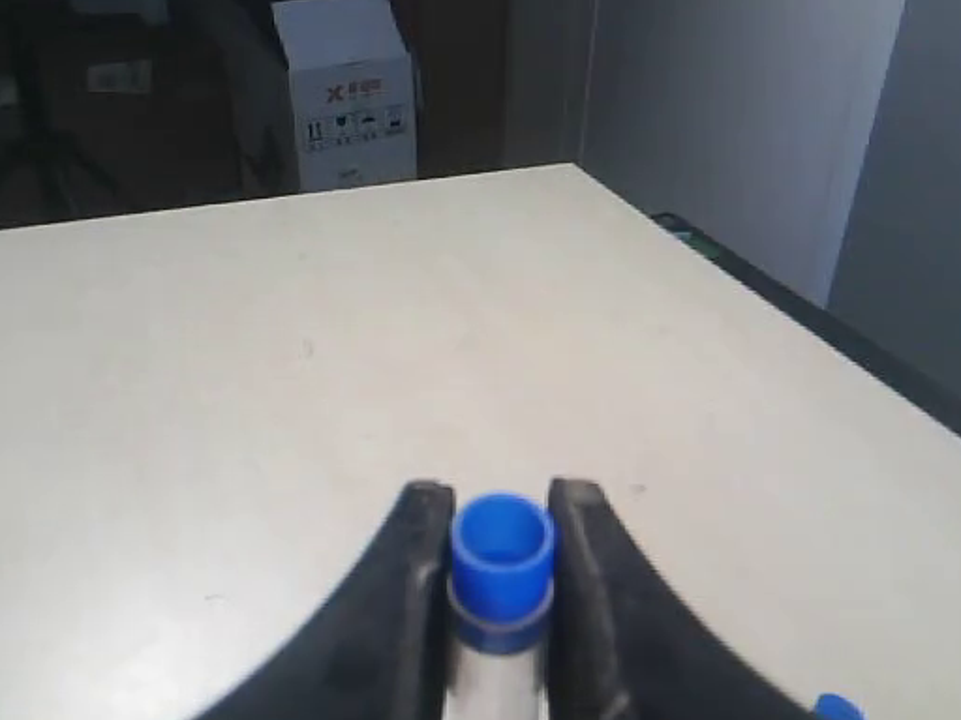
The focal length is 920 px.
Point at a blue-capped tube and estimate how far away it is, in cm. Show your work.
Pixel: (502, 537)
Edges: (454, 640), (544, 643)
Size in pixels = √((544 - 454)² + (643 - 640)²) = 90 px
True size ≈ 1.0 cm
Depth = focal length · true size / size in pixels = 920 · 1.0 / 90 = 10.2 cm
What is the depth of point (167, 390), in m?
0.511
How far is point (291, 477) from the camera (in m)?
0.455
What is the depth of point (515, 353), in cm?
56.5
